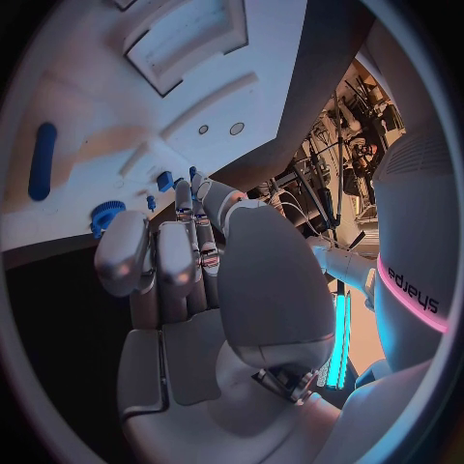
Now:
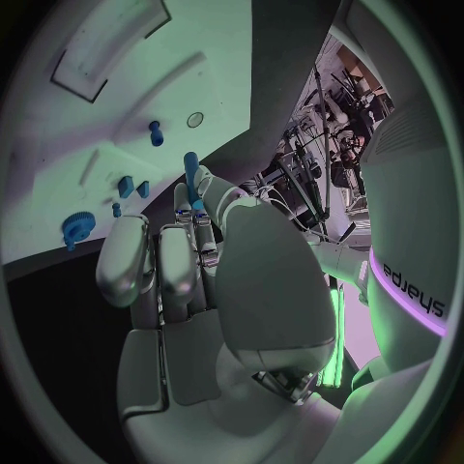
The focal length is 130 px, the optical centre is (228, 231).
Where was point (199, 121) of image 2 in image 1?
[239, 130]
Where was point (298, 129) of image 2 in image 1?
[311, 133]
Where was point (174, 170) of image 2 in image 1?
[207, 170]
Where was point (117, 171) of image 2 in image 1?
[160, 166]
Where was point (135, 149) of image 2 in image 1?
[181, 148]
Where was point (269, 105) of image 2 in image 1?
[295, 119]
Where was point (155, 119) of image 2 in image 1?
[205, 123]
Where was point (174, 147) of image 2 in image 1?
[213, 150]
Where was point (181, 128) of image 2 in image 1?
[224, 134]
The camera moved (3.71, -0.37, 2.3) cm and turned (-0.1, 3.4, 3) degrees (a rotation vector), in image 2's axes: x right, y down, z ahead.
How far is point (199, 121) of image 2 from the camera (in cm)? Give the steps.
In image 1: (239, 130)
Lens distortion: too large to triangulate
Depth by eye ≈ 14.3 cm
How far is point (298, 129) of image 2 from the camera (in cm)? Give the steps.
In image 1: (311, 133)
Lens distortion: too large to triangulate
Depth by eye ≈ 122.1 cm
